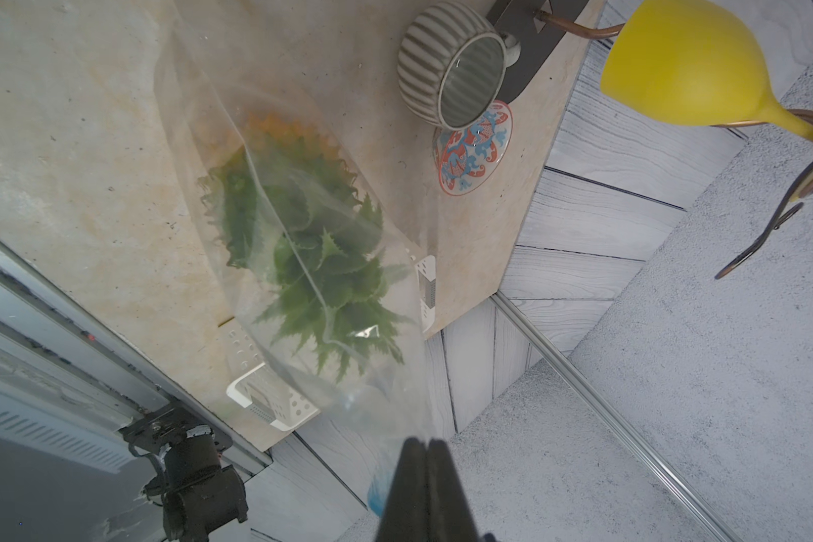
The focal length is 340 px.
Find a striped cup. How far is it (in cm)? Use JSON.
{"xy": [439, 66], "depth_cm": 29.7}
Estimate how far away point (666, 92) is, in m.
0.25
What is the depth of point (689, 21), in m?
0.24
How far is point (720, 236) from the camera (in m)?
0.53
